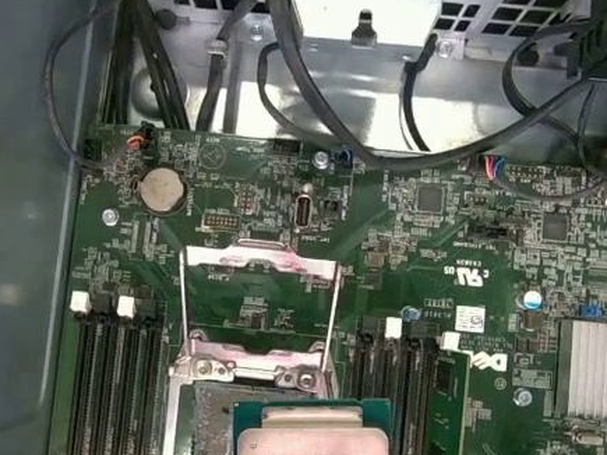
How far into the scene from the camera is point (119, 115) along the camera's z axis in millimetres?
274

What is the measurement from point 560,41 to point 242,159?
0.538ft

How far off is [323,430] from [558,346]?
14.6 cm

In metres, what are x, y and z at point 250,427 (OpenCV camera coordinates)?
(-0.015, 0.057, 0.154)

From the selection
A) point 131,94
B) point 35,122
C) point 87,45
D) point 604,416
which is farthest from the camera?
point 131,94

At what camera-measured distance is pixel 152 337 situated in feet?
0.803

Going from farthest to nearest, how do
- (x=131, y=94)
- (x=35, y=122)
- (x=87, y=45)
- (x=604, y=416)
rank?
(x=131, y=94), (x=87, y=45), (x=604, y=416), (x=35, y=122)

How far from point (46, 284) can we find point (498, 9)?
233 millimetres

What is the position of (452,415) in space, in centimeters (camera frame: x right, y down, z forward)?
(6.0, 7.5, 21.9)

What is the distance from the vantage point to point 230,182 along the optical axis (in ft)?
0.847

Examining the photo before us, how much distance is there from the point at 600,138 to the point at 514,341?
0.106 metres

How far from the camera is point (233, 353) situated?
0.795 feet

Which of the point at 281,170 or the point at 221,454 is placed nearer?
the point at 221,454

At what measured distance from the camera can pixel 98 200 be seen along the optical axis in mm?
255

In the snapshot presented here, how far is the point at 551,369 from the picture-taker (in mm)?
249

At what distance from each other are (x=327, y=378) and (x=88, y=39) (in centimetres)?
18.9

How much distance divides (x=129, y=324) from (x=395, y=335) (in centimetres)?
11.7

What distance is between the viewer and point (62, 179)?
0.797ft

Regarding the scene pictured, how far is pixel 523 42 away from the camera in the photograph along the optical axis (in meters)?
0.258

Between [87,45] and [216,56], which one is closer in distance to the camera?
[87,45]

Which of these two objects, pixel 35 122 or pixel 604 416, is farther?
pixel 604 416

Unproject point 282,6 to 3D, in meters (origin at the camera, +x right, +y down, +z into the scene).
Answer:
(-0.007, -0.075, 0.193)

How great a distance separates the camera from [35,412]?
230 millimetres
